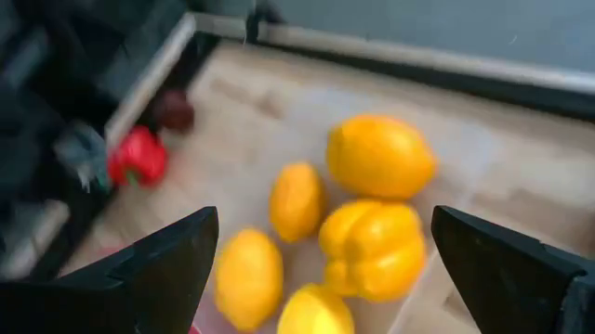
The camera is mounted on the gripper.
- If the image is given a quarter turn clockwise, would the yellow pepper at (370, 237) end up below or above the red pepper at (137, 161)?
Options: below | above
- below
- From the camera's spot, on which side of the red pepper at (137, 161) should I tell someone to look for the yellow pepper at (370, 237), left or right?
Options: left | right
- right
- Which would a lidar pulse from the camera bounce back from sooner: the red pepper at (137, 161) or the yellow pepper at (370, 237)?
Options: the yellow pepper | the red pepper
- the yellow pepper
